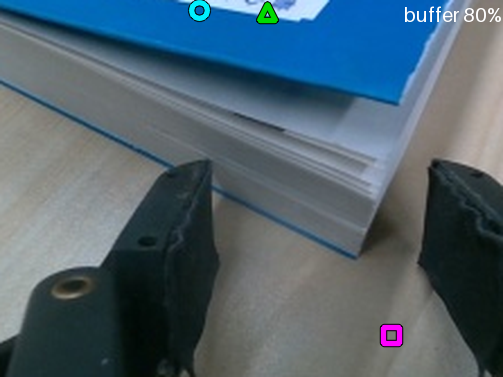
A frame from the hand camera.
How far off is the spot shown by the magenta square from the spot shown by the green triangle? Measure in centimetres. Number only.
7.6
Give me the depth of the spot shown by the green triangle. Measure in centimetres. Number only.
9.3
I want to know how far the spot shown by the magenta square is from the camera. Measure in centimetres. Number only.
11.3
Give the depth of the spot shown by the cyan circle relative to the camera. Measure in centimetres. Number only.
9.5
